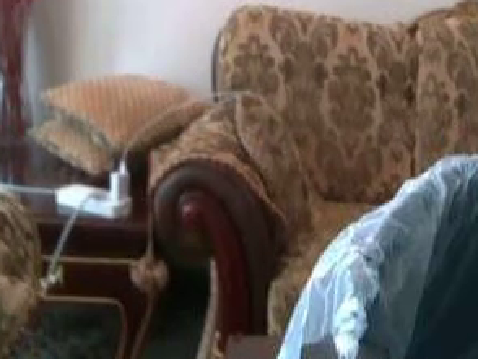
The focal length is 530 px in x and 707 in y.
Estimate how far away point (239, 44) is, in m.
1.96
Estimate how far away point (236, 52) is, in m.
1.96
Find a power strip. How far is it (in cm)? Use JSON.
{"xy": [80, 197], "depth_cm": 150.7}
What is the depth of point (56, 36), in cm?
218.1
